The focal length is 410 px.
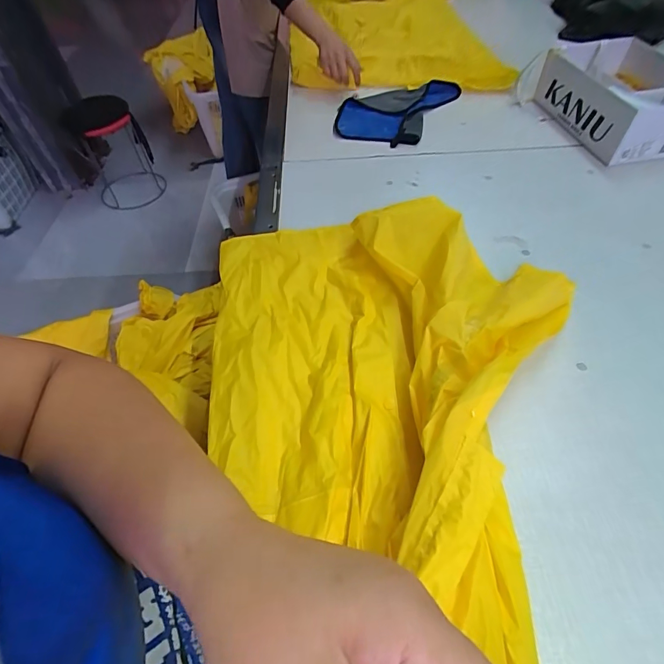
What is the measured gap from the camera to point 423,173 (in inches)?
37.38

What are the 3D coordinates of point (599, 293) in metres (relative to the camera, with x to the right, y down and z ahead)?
(0.471, -0.068, 0.715)

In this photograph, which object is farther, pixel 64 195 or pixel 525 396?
pixel 64 195

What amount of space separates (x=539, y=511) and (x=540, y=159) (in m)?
0.843

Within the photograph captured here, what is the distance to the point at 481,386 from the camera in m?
0.459

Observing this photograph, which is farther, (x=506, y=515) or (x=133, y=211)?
(x=133, y=211)

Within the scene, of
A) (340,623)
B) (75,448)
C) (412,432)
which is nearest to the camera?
(340,623)

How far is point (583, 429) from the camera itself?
1.750 feet

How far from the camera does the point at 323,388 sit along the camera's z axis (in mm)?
542

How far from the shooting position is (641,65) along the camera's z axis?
50.04 inches

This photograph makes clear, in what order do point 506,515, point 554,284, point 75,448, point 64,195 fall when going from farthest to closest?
point 64,195 → point 554,284 → point 506,515 → point 75,448

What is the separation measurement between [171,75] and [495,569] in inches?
109.02

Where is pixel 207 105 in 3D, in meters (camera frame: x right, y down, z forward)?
(-0.716, -1.298, 2.331)

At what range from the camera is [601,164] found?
0.980 meters

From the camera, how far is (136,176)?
8.205 feet

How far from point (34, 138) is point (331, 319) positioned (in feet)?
7.452

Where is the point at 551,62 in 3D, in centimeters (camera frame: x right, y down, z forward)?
(60.1, -73.7, 111.0)

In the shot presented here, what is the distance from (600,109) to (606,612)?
3.504ft

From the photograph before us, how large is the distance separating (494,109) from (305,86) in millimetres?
600

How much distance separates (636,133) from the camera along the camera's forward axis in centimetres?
92.2

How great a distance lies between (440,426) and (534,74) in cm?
120.8

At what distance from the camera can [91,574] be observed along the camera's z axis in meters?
0.182

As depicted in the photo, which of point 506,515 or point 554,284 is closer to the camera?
point 506,515
